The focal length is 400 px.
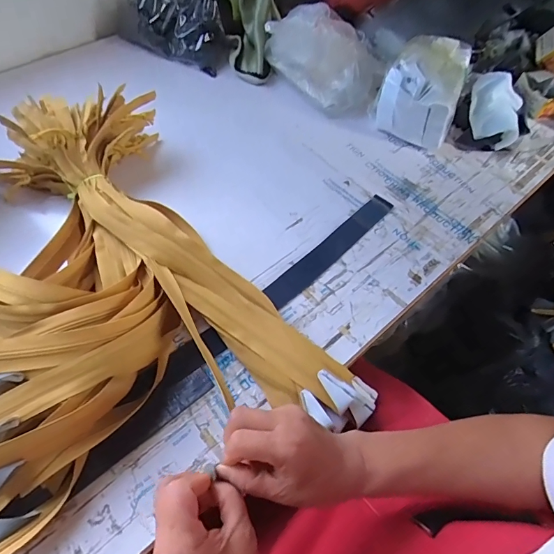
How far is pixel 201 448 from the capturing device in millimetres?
449

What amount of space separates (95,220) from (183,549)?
43.0 cm

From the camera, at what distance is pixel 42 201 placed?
63.5 centimetres

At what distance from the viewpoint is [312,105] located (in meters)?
0.775

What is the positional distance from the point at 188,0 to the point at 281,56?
9.04 inches

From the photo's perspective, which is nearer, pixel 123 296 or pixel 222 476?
pixel 222 476

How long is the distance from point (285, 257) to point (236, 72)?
0.472 meters

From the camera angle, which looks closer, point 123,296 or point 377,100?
point 123,296

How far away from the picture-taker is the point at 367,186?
686 mm

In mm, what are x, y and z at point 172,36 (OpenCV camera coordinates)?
(-215, -495, 816)

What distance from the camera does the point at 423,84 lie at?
67.2 centimetres

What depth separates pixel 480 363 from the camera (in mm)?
815

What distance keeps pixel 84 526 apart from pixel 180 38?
0.852m

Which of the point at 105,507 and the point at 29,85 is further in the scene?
the point at 29,85

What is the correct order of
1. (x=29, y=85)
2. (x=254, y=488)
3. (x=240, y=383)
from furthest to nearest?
(x=29, y=85)
(x=240, y=383)
(x=254, y=488)

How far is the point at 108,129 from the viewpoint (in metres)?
0.617

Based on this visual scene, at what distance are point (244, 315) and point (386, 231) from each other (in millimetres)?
277

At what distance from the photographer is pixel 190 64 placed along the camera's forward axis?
84.2cm

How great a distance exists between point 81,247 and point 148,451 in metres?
0.277

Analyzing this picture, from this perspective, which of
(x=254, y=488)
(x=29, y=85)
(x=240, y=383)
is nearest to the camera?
(x=254, y=488)

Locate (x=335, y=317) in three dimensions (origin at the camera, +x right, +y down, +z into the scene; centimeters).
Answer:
(8.0, 5.5, 54.7)

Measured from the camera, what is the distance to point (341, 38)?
724mm

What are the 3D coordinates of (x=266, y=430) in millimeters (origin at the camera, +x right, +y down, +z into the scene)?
(-9, 122, 317)
